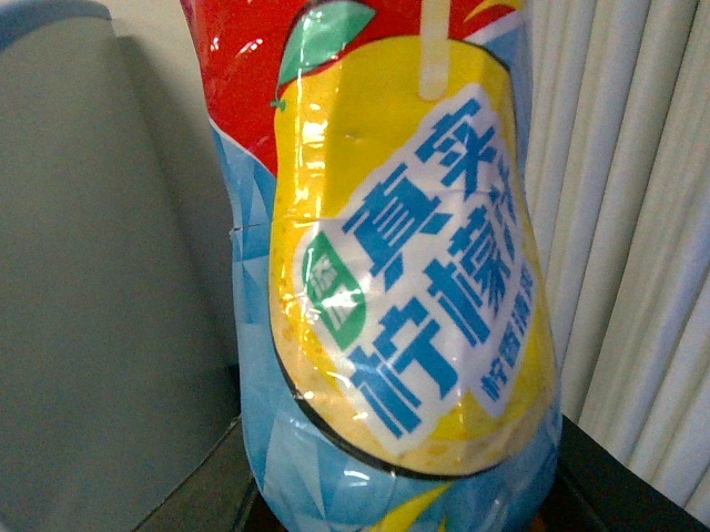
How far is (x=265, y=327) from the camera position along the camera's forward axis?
0.064 metres

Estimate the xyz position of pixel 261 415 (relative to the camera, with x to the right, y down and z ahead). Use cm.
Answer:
(-1.4, 2.1, 6.4)

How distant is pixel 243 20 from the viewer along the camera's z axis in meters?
0.062

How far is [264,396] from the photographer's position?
0.207ft

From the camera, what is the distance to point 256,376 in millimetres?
65

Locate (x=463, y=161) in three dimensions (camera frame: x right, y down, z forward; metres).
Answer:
(0.015, -0.015, 0.061)

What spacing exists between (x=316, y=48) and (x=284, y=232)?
2.6 cm

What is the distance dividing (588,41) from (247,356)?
0.394 meters

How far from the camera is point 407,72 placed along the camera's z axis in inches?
2.40

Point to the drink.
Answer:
(387,277)

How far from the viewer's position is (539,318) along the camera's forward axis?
6.8 cm

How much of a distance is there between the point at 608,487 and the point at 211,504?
0.056 meters

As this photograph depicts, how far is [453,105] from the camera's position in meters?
0.061

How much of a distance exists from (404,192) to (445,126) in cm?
1.1

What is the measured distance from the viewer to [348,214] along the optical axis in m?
0.061
